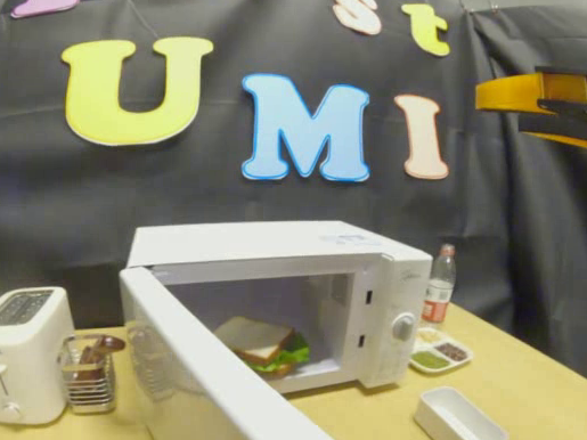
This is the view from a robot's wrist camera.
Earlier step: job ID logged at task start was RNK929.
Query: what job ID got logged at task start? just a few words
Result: RNK929
Query: Tell me how far it is between the sandwich seen at 265,344 and point 5,171. Roughly is fine.
Result: 69 centimetres or so.
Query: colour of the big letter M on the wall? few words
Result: light blue
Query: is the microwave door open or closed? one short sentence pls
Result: The microwave door is open.
Query: Is the sandwich seen at 265,344 nearer to the camera than the white microwave seen at 302,266, or the other way round?
Result: Looks like the white microwave.
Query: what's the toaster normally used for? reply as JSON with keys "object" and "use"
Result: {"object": "toaster", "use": "toasting bread"}
